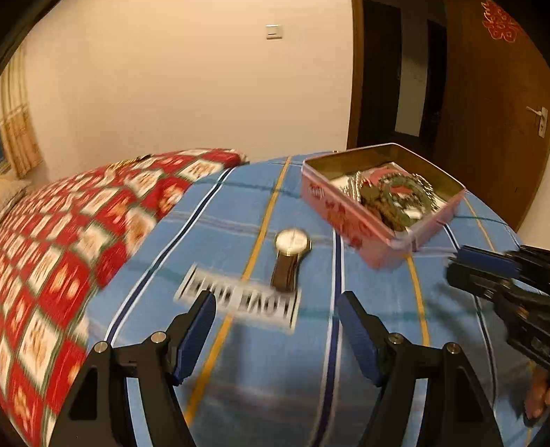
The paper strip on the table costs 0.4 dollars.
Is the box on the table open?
Yes, the box on the table is open.
the depth at the spot at pixel (x=290, y=258)?
about 188 millimeters
Report the depth value at the blue cloth at pixel (x=379, y=294).
about 165 millimeters
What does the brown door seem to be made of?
The brown door seems to be made of wood.
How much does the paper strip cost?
0.4 dollars
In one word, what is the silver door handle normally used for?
Opening
If you stretched a string from the blue cloth at pixel (x=379, y=294) straight to the spot at pixel (x=290, y=258), how long would it be?
about 87 millimeters
Estimate the camera's range to the point at (x=271, y=98).
about 1141 millimeters
